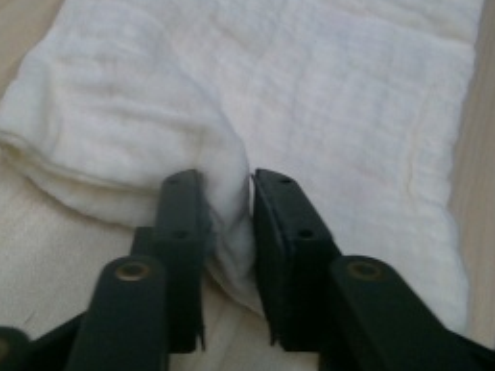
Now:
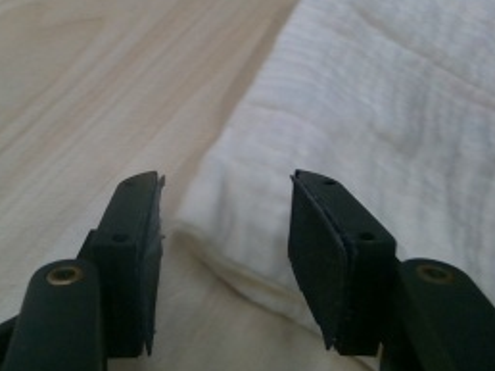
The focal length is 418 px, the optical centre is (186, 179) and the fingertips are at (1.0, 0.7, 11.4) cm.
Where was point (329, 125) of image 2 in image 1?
[162, 11]
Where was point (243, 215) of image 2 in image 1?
[71, 116]
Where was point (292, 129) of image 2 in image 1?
[118, 14]
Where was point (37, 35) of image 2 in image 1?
out of view
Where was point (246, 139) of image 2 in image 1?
[70, 33]
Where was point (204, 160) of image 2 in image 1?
[24, 62]
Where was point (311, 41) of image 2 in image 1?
out of view
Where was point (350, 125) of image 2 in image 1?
[188, 16]
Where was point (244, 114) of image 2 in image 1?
[70, 8]
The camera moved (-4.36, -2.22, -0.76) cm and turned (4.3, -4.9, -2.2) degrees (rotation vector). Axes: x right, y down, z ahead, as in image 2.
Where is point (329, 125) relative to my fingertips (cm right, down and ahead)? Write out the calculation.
Match in image 1: (162, 11)
Lens distortion: small
Without the rotation = (162, 11) rotated by (-4.3, 4.9, 2.2) degrees = (204, 46)
Parallax in x = 204 − 329 = -125 px
Pixels from centre = 204 − 186 = 18 px
Depth = (focal length × move right − pixels from centre × move ahead) / parallax = (418 × (-4.36) − 18 × (-0.76)) / (-125) = (-1822.48 − (-13.68)) / (-125) = -1808.8 / (-125) = 14.5 cm
Right of the camera = (x − centre x) × depth / focal length = (329 − 186) × 14.5 / 418 = 5.0 cm
Down from the camera = (y − centre y) × depth / focal length = (125 − 179) × 14.5 / 418 = -1.9 cm
Offset = (right, down, depth) − fingertips = (5.0, -1.9, 14.5) − (1.0, 0.7, 11.4) = (4.0, -2.6, 3.1) cm
Between the fingers? no
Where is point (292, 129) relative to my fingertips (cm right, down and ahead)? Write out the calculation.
Match in image 1: (118, 14)
Lens distortion: small
Without the rotation = (118, 14) rotated by (-4.3, 4.9, 2.2) degrees = (161, 49)
Parallax in x = 161 − 292 = -131 px
Pixels from centre = 161 − 186 = -25 px
Depth = (focal length × move right − pixels from centre × move ahead) / parallax = (418 × (-4.36) − (-25) × (-0.76)) / (-131) = (-1822.48 − 19) / (-131) = -1841.48 / (-131) = 14.1 cm
Right of the camera = (x − centre x) × depth / focal length = (292 − 186) × 14.1 / 418 = 3.6 cm
Down from the camera = (y − centre y) × depth / focal length = (129 − 179) × 14.1 / 418 = -1.7 cm
Offset = (right, down, depth) − fingertips = (3.6, -1.7, 14.1) − (1.0, 0.7, 11.4) = (2.6, -2.4, 2.7) cm
Between the fingers? no
